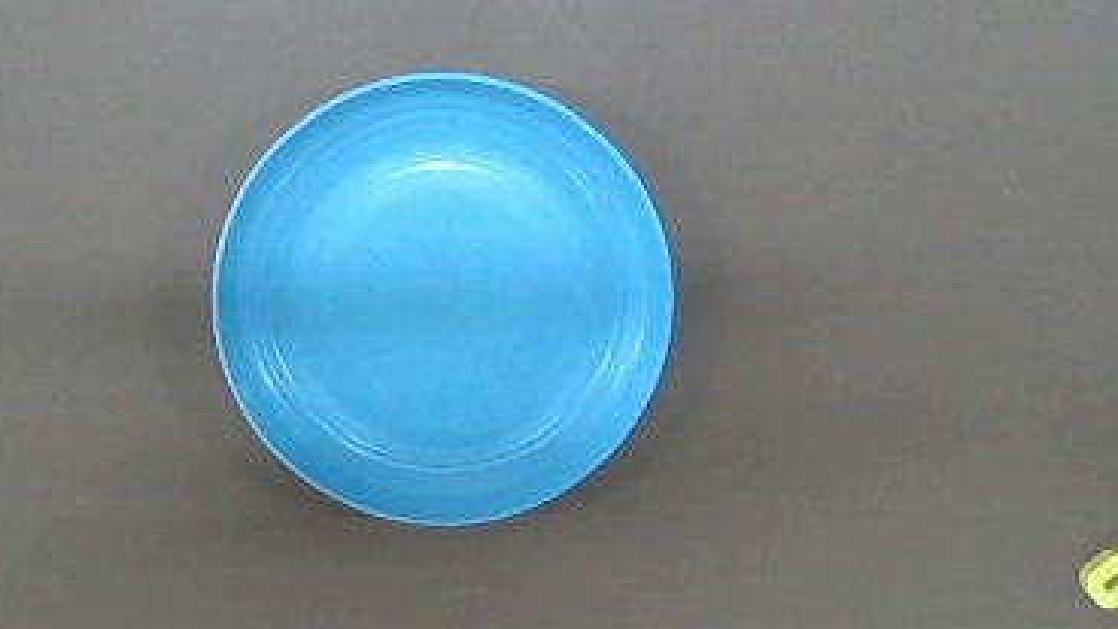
**How wide does the blue plate measure (m)?**
0.196 metres

**Estimate how far from the lens the blue plate is. Give it in m.**
0.523 metres

